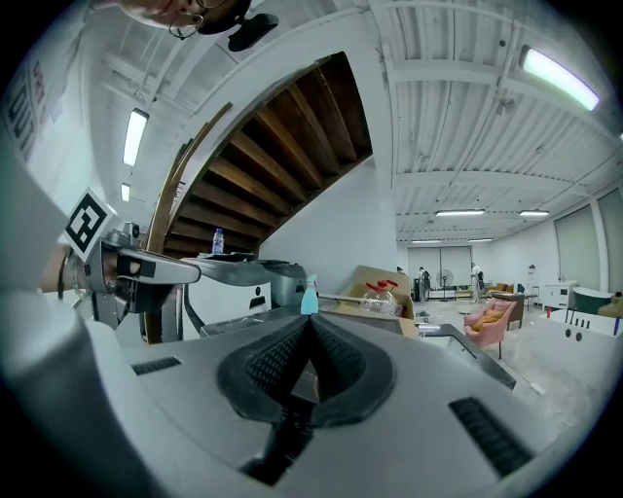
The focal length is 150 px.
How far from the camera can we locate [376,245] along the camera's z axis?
171.3 centimetres

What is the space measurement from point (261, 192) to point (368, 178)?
1.31m

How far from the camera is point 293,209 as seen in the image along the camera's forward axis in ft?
6.46

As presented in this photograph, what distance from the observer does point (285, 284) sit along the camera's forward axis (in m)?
1.29

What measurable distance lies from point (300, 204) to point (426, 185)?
83.07 inches

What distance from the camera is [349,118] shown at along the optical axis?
1200 mm

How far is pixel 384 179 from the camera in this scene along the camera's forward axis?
73.69 inches

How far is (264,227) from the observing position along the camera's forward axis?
2.08m

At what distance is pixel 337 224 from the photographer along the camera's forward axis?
1.80 m

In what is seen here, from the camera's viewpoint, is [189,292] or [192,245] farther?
[192,245]

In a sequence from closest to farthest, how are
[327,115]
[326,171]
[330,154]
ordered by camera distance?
[327,115], [330,154], [326,171]

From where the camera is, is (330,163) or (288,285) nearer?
(288,285)

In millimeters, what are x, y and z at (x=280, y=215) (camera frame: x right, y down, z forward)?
(-444, -409, 2006)

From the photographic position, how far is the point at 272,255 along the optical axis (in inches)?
82.16

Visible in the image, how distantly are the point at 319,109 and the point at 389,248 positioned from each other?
1.70m

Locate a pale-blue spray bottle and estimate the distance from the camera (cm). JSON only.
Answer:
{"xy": [309, 296], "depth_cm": 67.3}

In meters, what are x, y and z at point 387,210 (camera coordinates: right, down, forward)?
(0.980, -0.446, 1.778)

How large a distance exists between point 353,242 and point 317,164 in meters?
1.01
